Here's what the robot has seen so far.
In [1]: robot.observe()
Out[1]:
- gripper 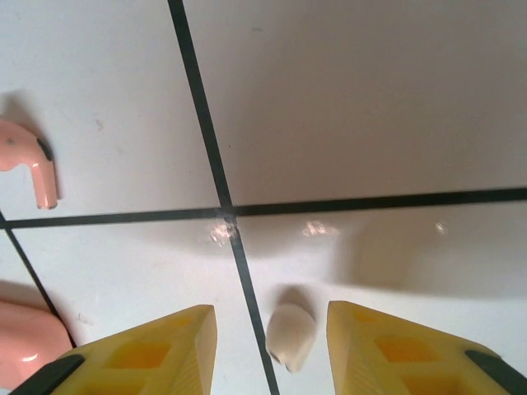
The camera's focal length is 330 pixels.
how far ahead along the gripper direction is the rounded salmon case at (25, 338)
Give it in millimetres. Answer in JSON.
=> {"estimate_mm": 27}
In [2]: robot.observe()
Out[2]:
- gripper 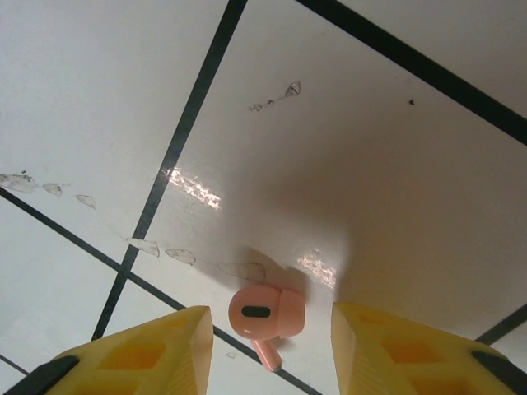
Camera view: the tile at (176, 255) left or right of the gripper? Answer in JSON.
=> {"estimate": "left"}
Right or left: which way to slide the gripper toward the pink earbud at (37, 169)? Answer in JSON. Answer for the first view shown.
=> {"estimate": "left"}
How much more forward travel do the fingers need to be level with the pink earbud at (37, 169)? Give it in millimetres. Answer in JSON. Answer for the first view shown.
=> {"estimate_mm": 33}
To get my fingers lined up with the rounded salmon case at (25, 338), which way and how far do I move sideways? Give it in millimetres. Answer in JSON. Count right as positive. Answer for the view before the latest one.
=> {"right_mm": -103}
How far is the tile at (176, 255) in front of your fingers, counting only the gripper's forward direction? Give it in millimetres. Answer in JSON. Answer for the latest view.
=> {"estimate_mm": 18}
